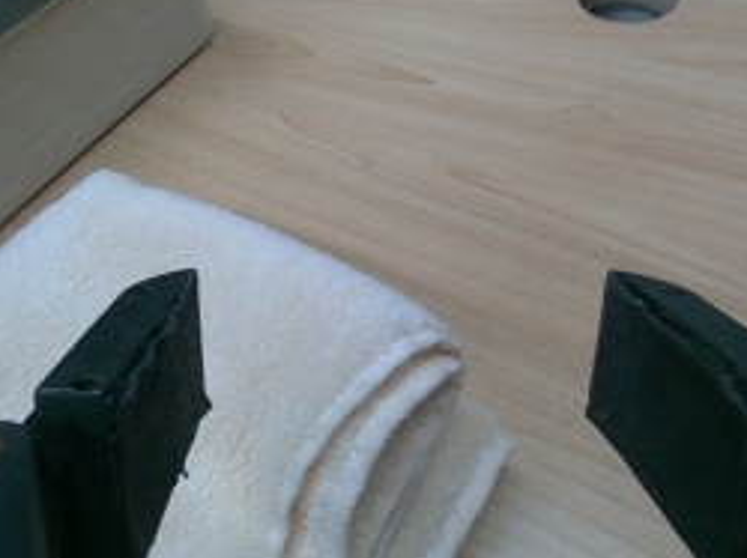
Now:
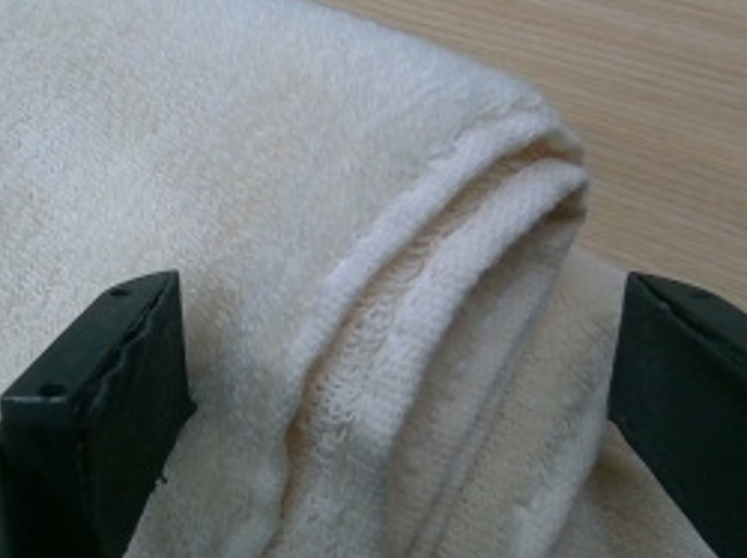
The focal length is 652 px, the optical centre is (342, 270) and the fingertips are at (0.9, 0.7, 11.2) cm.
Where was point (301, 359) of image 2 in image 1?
[304, 464]
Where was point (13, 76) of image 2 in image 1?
[111, 276]
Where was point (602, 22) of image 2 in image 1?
[493, 235]
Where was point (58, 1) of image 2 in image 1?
[145, 230]
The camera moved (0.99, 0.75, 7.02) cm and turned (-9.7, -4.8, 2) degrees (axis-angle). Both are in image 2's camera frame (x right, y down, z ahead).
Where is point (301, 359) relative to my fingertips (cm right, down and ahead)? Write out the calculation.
Match in image 1: (304, 464)
Lens distortion: small
Without the rotation = (304, 464) rotated by (9.7, 4.8, -2) degrees = (364, 349)
Disparity in x = 364 − 301 = 63 px
Pixels from centre = 364 − 342 = 22 px
Depth = (focal length × move right − pixels from centre × move ahead) ÷ disparity = (652 × 0.99 − 22 × 7.02) ÷ 63 = (645.48 − 154.44) ÷ 63 = 491.04 ÷ 63 = 7.8 cm
Right of the camera = (x − centre x) × depth ÷ focal length = (301 − 342) × 7.8 ÷ 652 = -0.5 cm
Down from the camera = (y − centre y) × depth ÷ focal length = (359 − 270) × 7.8 ÷ 652 = 1.1 cm
From the fingertips = (right, down, depth) − fingertips = (-0.5, 1.1, 7.8) − (0.9, 0.7, 11.2) = (-1.4, 0.4, -3.4) cm
Would the fingertips close on that exact spot? maybe
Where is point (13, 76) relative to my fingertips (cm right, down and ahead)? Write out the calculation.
Match in image 1: (111, 276)
Lens distortion: small
Without the rotation = (111, 276) rotated by (9.7, 4.8, -2) degrees = (167, 173)
Disparity in x = 167 − 13 = 154 px
Pixels from centre = 167 − 342 = -175 px
Depth = (focal length × move right − pixels from centre × move ahead) ÷ disparity = (652 × 0.99 − (-175) × 7.02) ÷ 154 = (645.48 − (-1228.5)) ÷ 154 = 1873.98 ÷ 154 = 12.2 cm
Right of the camera = (x − centre x) × depth ÷ focal length = (13 − 342) × 12.2 ÷ 652 = -6.2 cm
Down from the camera = (y − centre y) × depth ÷ focal length = (76 − 270) × 12.2 ÷ 652 = -3.6 cm
From the fingertips = (right, down, depth) − fingertips = (-6.2, -3.6, 12.2) − (0.9, 0.7, 11.2) = (-7.1, -4.3, 1.0) cm
Would the fingertips close on that exact spot? no
